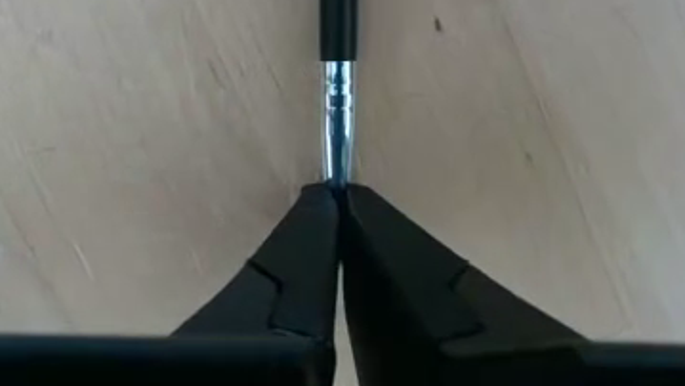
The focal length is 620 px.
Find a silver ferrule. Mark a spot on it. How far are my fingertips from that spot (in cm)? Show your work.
Where the fingertips would meet: pixel (334, 213), depth ≈ 11.0 cm
Silver ferrule: pixel (336, 69), depth ≈ 9.1 cm
Forward = object depth − fingertip depth = 9.1 − 11.0 = -1.9 cm
Right of the fingertips ≈ -0.1 cm
Down from the fingertips ≈ -2.4 cm
Distance = √(forward² + right² + down²) = √((-1.9)² + (-0.1)² + (-2.4)²) = 3.1 cm
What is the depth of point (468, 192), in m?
0.095
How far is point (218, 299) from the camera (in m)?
0.066
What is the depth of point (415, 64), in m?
0.091
